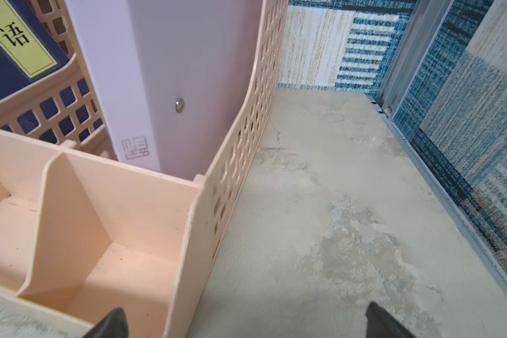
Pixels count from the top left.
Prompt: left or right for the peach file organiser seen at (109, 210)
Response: Left

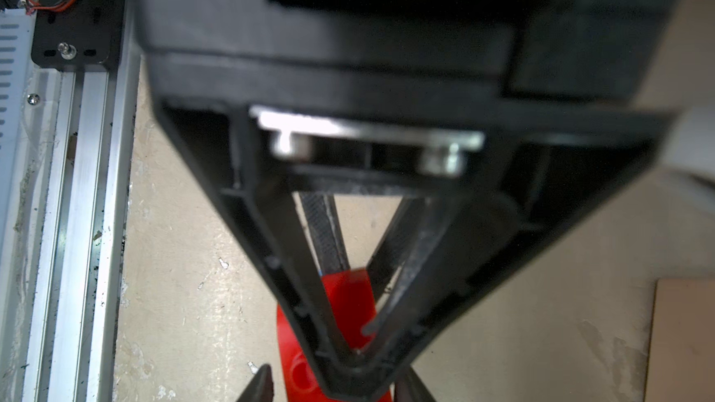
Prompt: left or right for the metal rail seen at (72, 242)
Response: Left

